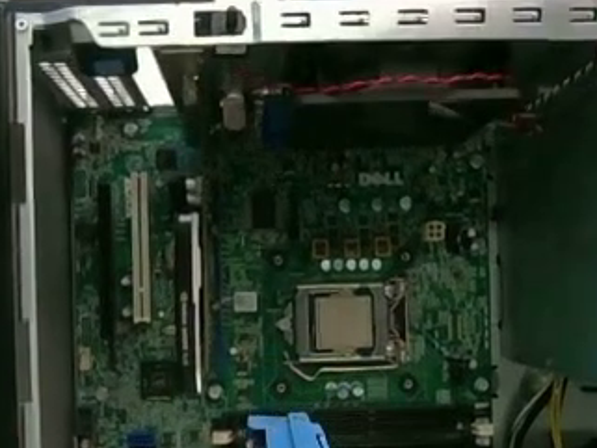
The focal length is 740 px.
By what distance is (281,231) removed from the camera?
0.435m

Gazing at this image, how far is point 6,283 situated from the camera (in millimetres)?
269

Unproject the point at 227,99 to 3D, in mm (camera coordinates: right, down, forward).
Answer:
(-40, -68, 414)

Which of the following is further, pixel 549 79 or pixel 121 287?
pixel 121 287

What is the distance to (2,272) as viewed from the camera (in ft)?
0.885

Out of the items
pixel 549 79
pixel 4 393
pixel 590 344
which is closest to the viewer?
pixel 4 393

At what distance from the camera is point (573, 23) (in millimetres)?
295

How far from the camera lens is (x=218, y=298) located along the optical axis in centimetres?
42.4

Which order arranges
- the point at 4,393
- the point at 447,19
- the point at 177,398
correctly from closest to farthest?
the point at 4,393, the point at 447,19, the point at 177,398

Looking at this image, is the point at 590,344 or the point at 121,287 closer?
the point at 590,344

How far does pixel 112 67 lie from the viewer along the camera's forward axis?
1.017ft

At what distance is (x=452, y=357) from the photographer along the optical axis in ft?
1.421

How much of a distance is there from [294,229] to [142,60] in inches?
5.30

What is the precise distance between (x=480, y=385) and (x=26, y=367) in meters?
0.269

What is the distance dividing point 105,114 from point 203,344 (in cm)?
16.1

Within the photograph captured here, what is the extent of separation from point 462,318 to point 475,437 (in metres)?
0.070

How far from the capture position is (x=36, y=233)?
0.945 feet

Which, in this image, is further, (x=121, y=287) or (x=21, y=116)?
(x=121, y=287)

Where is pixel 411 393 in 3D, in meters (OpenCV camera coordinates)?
(0.067, 0.100, 0.431)

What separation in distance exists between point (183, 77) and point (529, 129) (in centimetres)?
18.1

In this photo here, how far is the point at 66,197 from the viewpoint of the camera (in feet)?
1.403

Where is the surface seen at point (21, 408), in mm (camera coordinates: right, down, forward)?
(-105, 70, 268)

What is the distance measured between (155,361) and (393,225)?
0.528 ft
